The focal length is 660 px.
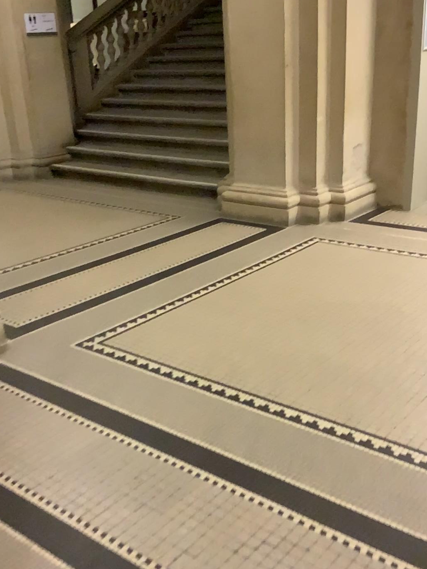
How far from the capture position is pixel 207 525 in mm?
2119

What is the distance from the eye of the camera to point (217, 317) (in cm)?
376

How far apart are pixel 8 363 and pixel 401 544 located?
2.15 metres

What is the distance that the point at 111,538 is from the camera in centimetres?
208

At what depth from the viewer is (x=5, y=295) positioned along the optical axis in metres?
4.29

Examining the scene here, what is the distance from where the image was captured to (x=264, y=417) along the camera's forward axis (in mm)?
2734

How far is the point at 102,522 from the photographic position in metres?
2.16

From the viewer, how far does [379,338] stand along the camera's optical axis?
11.1 ft

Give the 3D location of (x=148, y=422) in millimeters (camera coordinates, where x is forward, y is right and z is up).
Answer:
(2742, -270, -576)

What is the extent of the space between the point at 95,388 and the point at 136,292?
1270 mm

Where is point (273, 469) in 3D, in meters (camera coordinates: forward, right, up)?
(2.39, 0.22, -0.68)

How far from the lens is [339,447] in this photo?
2.49 metres

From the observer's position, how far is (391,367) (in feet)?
10.1

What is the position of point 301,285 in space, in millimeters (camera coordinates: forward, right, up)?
(4192, 557, -10)

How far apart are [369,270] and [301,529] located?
104 inches
